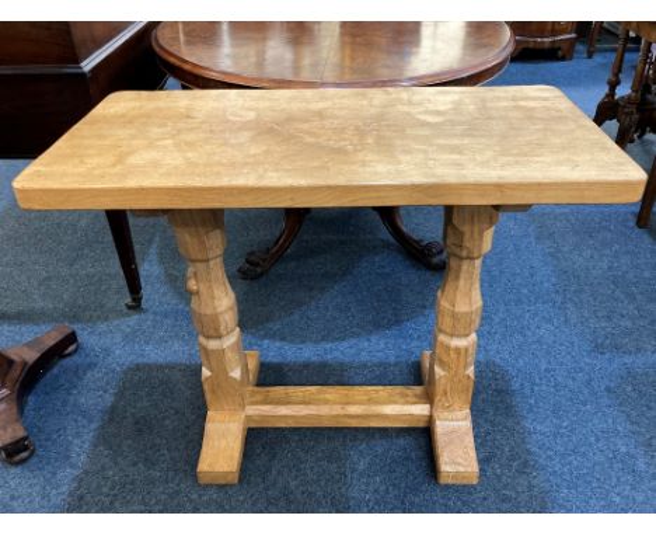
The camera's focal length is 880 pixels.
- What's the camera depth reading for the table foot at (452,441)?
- ~5.2ft
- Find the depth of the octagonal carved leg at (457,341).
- ~5.1ft
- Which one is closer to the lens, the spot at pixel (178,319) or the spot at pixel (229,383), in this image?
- the spot at pixel (229,383)
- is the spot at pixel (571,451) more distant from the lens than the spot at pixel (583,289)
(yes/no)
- no
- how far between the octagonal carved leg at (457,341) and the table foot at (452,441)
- ~0.6ft
